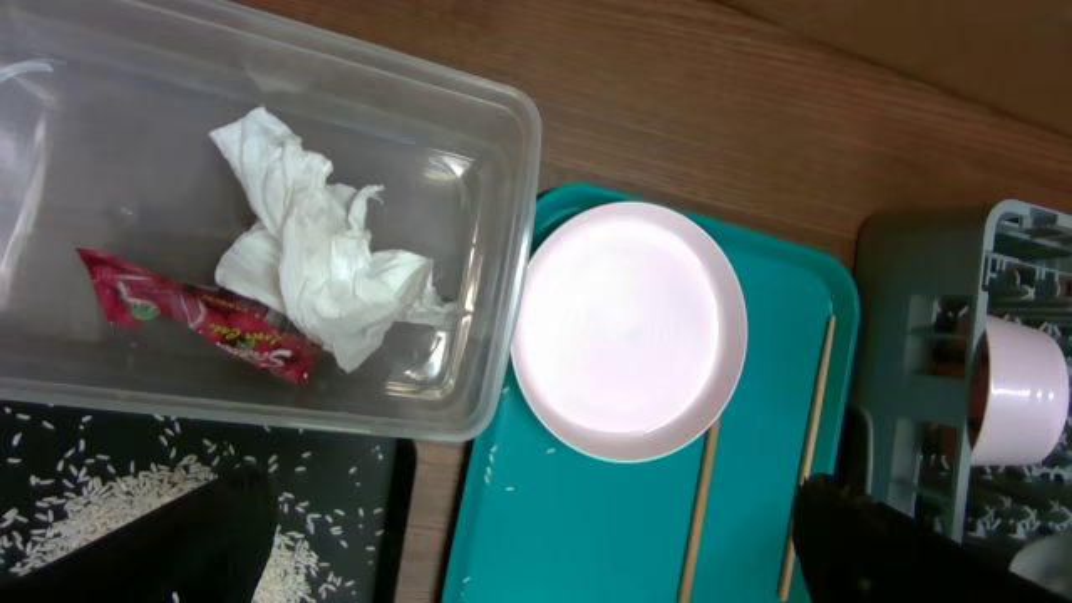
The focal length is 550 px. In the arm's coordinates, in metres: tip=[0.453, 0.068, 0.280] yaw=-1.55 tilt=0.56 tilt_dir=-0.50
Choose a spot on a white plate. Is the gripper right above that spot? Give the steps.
White plate: pixel (630, 340)
Where the gripper would land: (412, 362)
Offset right in the picture ≈ 0.159 m
Offset up in the picture ≈ 0.015 m
Picture right, in the arm's axes = (cos(yaw), sin(yaw)) = (cos(-1.55), sin(-1.55)) = (0.021, -1.000)
Picture up, in the arm's axes = (-sin(yaw), cos(yaw)) = (1.000, 0.021)
Move = offset right × picture right + offset up × picture up = 0.159 × (0.021, -1.000) + 0.015 × (1.000, 0.021) = (0.018, -0.159) m
New position = tip + move = (0.453, 0.068) + (0.018, -0.159) = (0.471, -0.091) m
Distance to move = √(0.018² + (-0.159)²) = 0.160 m
Lined up (within 0.02 m)? 0.160 ≥ 0.02, so no
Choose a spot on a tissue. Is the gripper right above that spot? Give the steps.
Tissue: pixel (298, 265)
Where the gripper would land: (412, 362)
Offset right in the picture ≈ -0.066 m
Offset up in the picture ≈ 0.058 m
Picture right, in the arm's axes = (cos(yaw), sin(yaw)) = (cos(-1.55), sin(-1.55)) = (0.021, -1.000)
Picture up, in the arm's axes = (-sin(yaw), cos(yaw)) = (1.000, 0.021)
Move = offset right × picture right + offset up × picture up = -0.066 × (0.021, -1.000) + 0.058 × (1.000, 0.021) = (0.057, 0.067) m
New position = tip + move = (0.453, 0.068) + (0.057, 0.067) = (0.510, 0.135) m
Distance to move = √(0.057² + 0.067²) = 0.088 m
Lined up (within 0.02 m)? 0.088 ≥ 0.02, so no
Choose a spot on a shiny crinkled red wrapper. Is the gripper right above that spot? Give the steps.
Shiny crinkled red wrapper: pixel (143, 295)
Where the gripper would land: (412, 362)
Offset right in the picture ≈ -0.150 m
Offset up in the picture ≈ 0.041 m
Picture right, in the arm's axes = (cos(yaw), sin(yaw)) = (cos(-1.55), sin(-1.55)) = (0.021, -1.000)
Picture up, in the arm's axes = (-sin(yaw), cos(yaw)) = (1.000, 0.021)
Move = offset right × picture right + offset up × picture up = -0.150 × (0.021, -1.000) + 0.041 × (1.000, 0.021) = (0.038, 0.151) m
New position = tip + move = (0.453, 0.068) + (0.038, 0.151) = (0.491, 0.219) m
Distance to move = √(0.038² + 0.151²) = 0.156 m
Lined up (within 0.02 m)? 0.156 ≥ 0.02, so no
